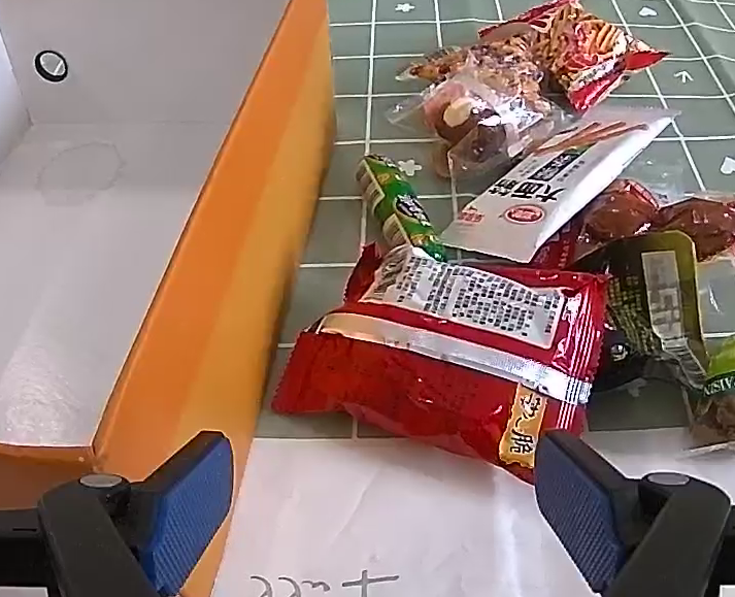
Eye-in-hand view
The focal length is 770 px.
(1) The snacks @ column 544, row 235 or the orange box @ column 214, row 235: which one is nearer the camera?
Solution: The orange box.
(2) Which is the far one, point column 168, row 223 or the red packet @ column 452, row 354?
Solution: Point column 168, row 223.
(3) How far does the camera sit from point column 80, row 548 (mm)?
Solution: Around 83 mm.
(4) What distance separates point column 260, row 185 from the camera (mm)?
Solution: Around 291 mm.
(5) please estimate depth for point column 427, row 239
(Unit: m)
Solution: Around 0.354 m.
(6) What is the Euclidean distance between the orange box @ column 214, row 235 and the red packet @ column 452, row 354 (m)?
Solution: Around 0.103 m.
